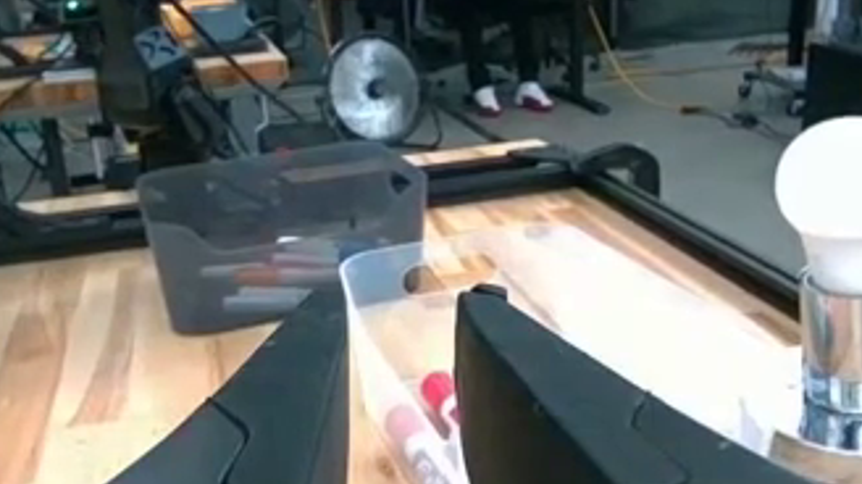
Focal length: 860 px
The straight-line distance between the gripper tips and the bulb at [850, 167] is 12.8 inches.
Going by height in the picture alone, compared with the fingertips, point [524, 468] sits lower.
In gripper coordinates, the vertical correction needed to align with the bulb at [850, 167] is 2.4 inches down.
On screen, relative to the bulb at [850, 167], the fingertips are lower.
